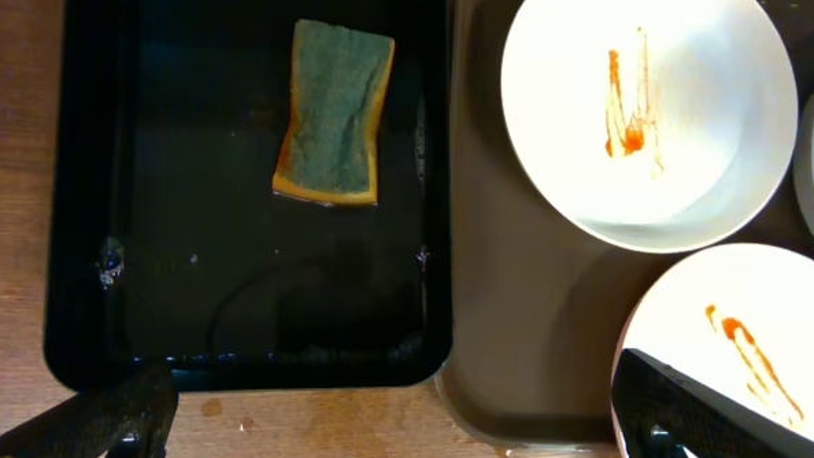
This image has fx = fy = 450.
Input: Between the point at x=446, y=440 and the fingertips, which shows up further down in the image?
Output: the point at x=446, y=440
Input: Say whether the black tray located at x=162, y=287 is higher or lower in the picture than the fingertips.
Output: higher
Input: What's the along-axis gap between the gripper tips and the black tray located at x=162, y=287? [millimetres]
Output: approximately 130 millimetres
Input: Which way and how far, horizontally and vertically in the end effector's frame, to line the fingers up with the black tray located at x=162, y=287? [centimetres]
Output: left 12.8 centimetres, then down 6.8 centimetres
